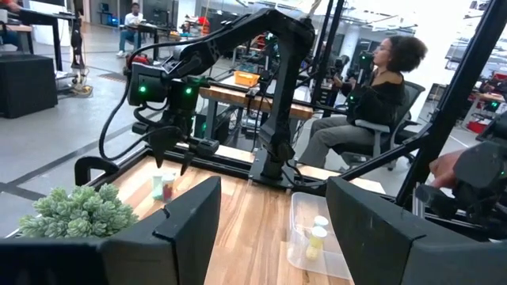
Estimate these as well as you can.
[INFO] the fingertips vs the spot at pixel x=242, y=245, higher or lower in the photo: higher
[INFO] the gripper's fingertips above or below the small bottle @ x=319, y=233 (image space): above
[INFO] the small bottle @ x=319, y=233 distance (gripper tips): 390 mm
